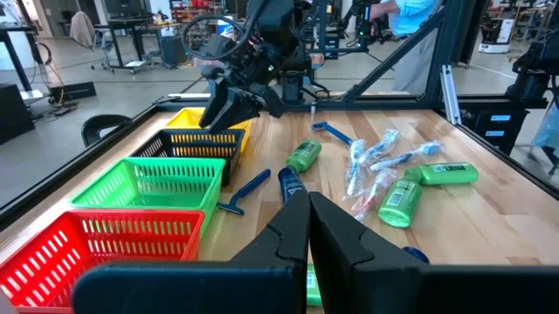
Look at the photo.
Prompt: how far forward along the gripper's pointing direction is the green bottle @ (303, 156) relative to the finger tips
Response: around 34.5 cm

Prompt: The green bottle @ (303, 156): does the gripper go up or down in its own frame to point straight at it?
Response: down

